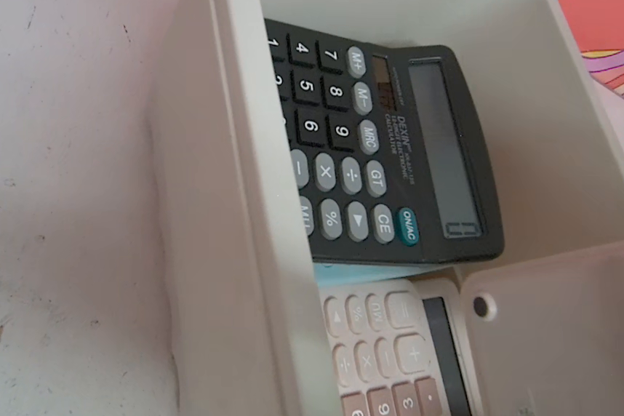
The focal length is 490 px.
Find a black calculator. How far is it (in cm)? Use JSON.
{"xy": [389, 154], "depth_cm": 24.9}
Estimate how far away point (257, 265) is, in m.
0.123
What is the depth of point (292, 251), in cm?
12.3
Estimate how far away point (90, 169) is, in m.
0.254
